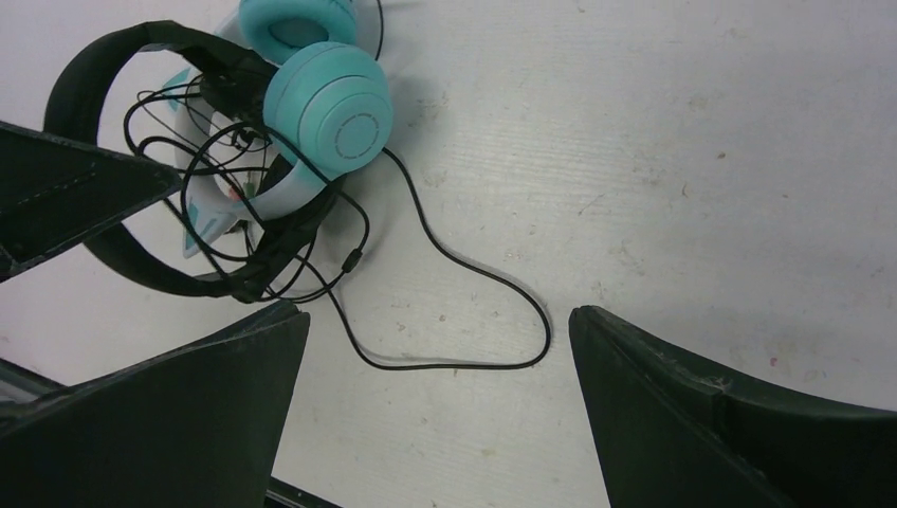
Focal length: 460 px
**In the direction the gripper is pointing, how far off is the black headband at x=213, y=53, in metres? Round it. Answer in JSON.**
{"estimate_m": 0.20}

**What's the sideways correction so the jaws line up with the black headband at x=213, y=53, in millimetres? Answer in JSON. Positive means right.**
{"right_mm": -145}

